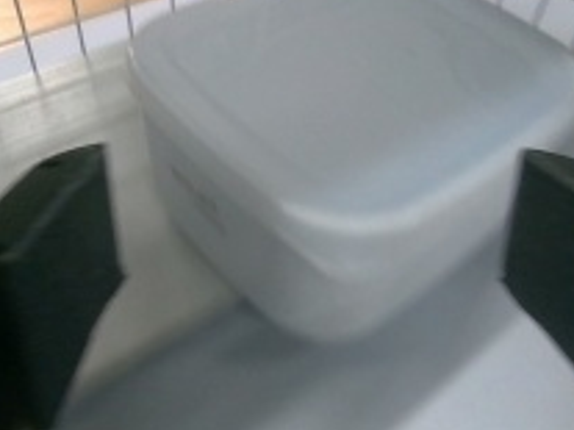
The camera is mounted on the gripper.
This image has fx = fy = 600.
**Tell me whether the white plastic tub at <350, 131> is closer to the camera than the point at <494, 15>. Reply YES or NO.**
YES

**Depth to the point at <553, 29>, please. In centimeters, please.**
36 cm

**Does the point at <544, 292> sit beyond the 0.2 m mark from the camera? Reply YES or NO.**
NO

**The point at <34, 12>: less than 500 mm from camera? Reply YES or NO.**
YES

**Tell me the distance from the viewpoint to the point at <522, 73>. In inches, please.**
8 in

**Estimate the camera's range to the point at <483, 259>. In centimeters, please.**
24 cm

